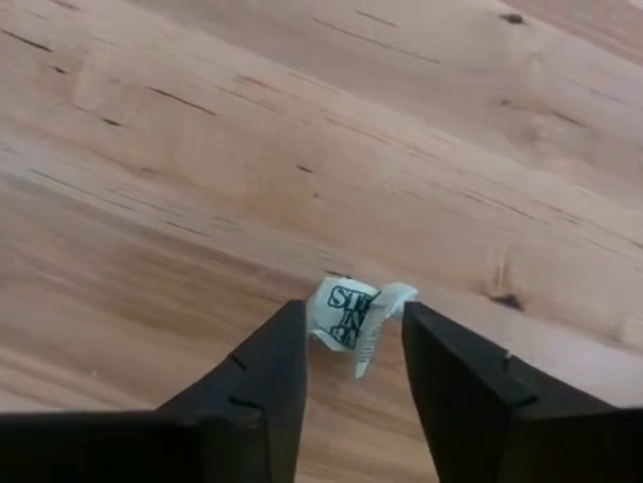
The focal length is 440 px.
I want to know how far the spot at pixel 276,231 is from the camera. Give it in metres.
About 0.137 metres

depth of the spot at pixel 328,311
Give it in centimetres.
About 13.1 centimetres

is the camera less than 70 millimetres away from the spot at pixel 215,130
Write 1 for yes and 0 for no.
0

